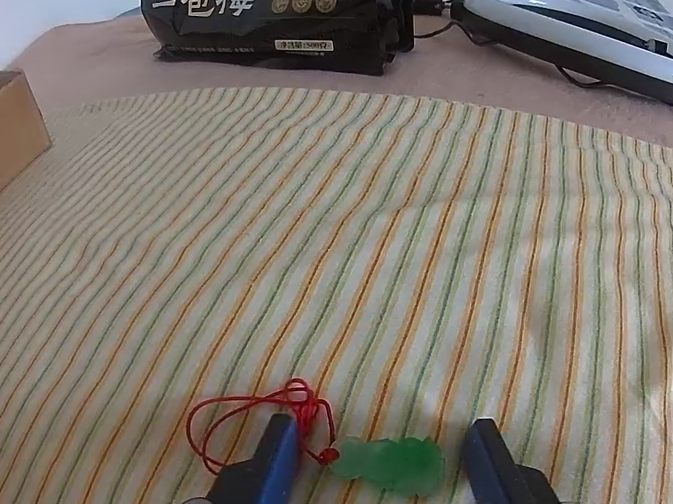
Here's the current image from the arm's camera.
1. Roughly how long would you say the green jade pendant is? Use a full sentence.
The real-world length of the green jade pendant comes to approximately 3.1 cm.
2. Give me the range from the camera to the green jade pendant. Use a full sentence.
From the viewpoint of this photo, the green jade pendant is 11.6 cm away.
